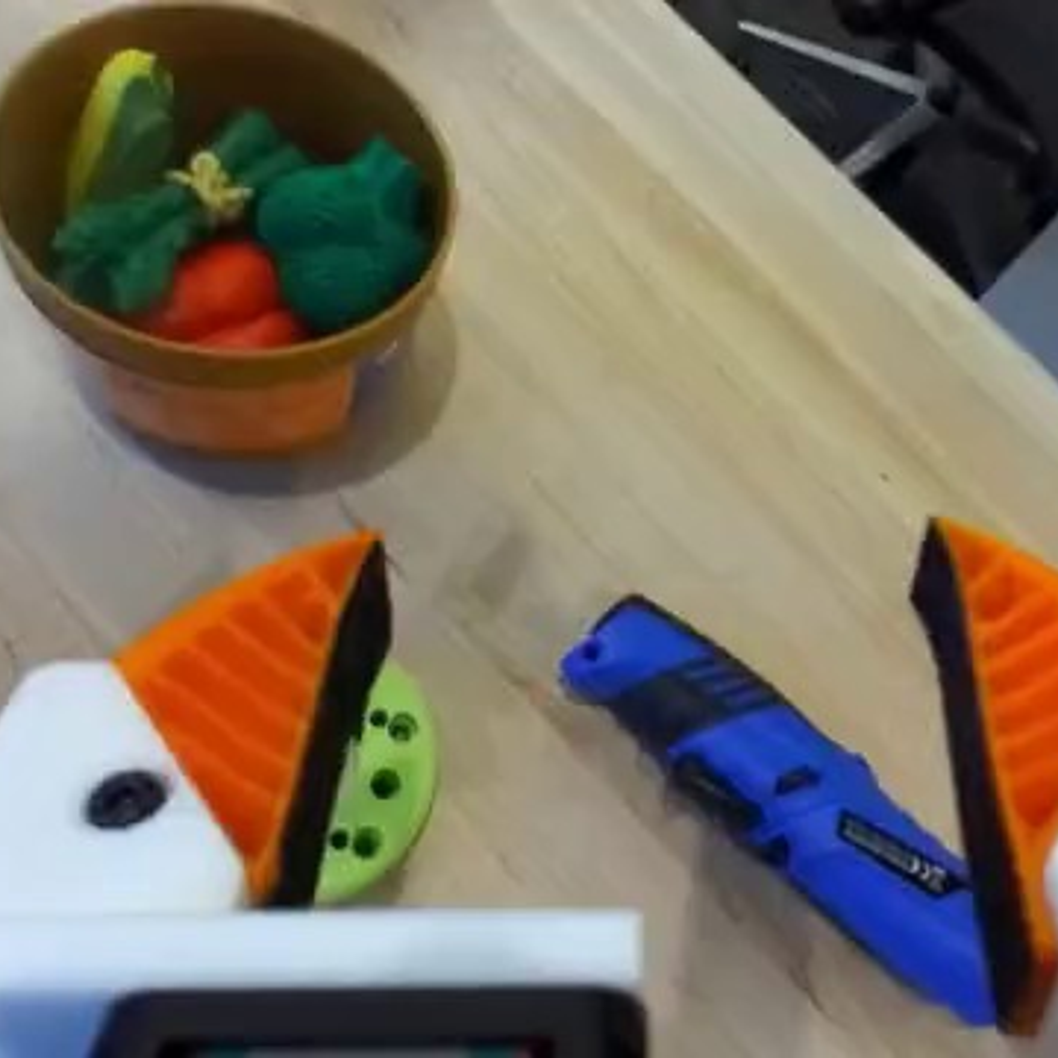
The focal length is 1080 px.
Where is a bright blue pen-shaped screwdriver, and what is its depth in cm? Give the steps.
Pixel: (783, 800)
Edge pixels: (764, 858), (854, 754)
Apparent span = √((854 - 764)² + (858 - 754)²) = 138 px
Real span ≈ 4.9 cm
Distance from the camera = focal length · real span / apparent span = 1080 · 4.9 / 138 = 38.3 cm
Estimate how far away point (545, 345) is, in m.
0.464
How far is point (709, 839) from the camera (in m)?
0.393
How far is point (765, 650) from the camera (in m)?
0.431
